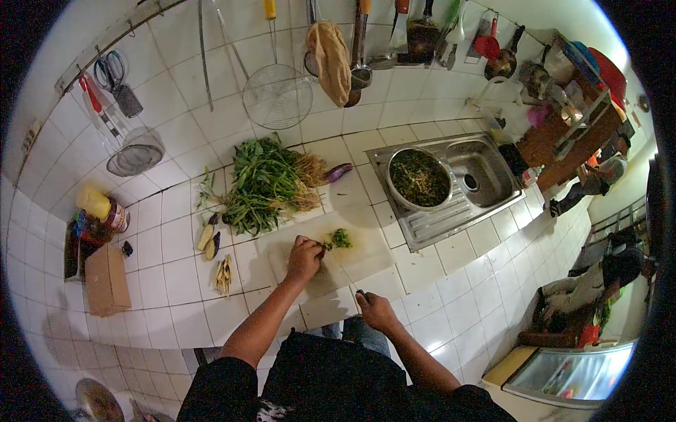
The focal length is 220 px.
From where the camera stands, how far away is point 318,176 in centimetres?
67.5

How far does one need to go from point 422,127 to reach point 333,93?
0.547m

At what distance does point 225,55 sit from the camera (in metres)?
0.383

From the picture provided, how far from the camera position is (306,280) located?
544 mm

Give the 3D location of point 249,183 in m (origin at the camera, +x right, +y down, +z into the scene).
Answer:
(-0.259, -0.077, 0.643)

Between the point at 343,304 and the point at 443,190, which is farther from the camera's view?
the point at 443,190

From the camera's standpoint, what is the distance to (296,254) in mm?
560

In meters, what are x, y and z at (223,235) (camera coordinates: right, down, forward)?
(-0.348, 0.088, 0.634)

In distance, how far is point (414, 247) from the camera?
630 mm

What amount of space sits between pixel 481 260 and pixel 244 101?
1.924 m

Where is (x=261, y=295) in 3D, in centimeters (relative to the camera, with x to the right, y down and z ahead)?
(-20.5, 25.4, 57.4)

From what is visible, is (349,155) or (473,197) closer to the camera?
(349,155)

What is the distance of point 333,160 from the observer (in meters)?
0.727

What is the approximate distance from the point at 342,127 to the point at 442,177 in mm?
406

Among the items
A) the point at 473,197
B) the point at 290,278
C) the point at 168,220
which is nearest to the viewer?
the point at 290,278

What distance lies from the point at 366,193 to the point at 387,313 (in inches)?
15.21

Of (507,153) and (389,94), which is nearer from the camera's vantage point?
(389,94)

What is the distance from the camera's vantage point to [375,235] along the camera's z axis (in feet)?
2.140

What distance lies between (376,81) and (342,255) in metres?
0.566

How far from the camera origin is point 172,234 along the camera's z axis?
62.7 cm

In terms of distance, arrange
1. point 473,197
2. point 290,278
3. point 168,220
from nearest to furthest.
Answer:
point 290,278
point 168,220
point 473,197

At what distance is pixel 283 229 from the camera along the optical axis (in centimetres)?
65.1

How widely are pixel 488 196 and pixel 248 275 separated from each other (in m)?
1.023
